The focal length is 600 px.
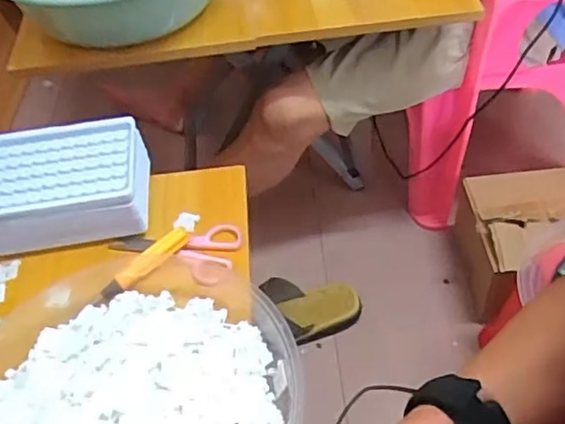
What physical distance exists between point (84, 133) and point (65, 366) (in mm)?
215

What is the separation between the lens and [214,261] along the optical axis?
516mm

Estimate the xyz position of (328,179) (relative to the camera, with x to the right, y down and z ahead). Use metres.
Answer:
(0.095, -0.067, 1.211)

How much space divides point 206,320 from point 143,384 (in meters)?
0.066

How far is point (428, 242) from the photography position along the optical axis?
1136mm

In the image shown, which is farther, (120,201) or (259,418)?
(120,201)

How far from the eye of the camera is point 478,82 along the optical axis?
3.053 ft

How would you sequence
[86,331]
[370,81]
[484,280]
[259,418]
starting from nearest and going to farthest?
[259,418], [86,331], [370,81], [484,280]

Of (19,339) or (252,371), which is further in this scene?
(19,339)

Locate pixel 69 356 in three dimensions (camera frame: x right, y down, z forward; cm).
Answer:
(-15.5, 10.6, 45.7)

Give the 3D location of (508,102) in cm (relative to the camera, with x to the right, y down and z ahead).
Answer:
(44.0, -21.3, 113.4)

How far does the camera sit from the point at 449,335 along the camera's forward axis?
990mm

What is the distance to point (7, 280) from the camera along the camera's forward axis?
52.9 cm

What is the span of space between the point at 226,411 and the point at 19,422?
0.138 m

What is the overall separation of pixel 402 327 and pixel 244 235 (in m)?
0.550

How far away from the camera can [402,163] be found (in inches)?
46.27

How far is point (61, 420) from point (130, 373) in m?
0.052

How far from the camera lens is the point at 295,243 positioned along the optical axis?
3.702ft

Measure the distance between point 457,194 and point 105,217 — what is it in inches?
30.53

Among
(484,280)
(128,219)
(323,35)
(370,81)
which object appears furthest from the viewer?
(484,280)

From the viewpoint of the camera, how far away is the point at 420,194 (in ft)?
3.672

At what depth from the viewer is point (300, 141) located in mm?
893

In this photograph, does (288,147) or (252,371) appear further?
(288,147)
